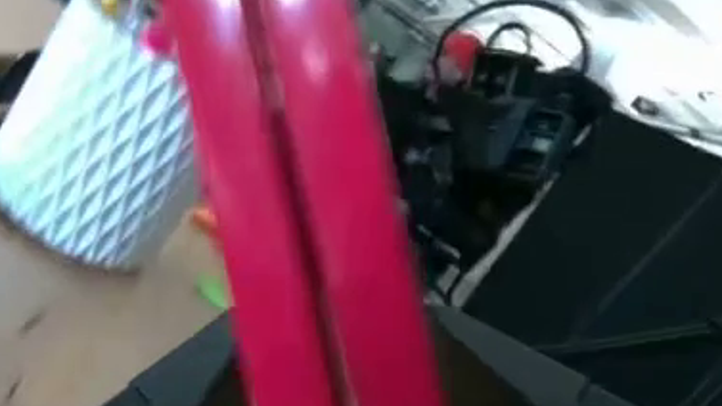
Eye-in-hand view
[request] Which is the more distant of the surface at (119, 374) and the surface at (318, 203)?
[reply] surface at (119, 374)
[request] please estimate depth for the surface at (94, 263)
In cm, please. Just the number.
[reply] 33.7
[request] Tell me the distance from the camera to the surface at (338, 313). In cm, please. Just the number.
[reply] 6.8
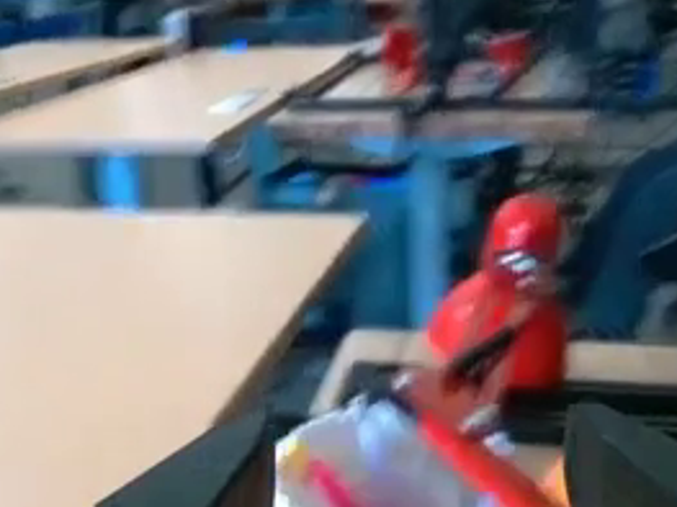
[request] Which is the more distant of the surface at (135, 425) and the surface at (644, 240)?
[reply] surface at (135, 425)
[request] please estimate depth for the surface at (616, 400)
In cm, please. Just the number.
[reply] 64.5
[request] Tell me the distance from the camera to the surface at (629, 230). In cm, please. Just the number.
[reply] 54.0
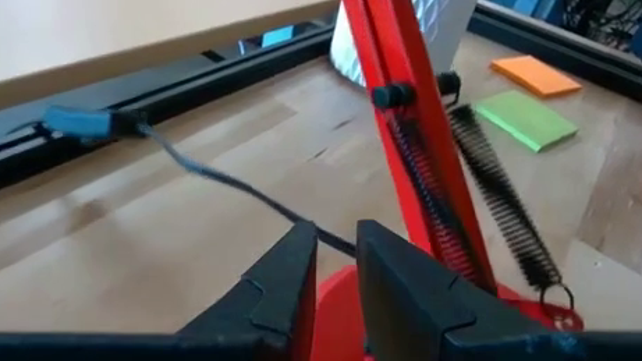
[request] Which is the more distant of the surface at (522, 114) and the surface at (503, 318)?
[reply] surface at (522, 114)
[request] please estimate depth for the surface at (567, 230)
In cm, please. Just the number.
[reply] 32.2
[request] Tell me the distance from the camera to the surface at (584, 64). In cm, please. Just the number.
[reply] 55.6
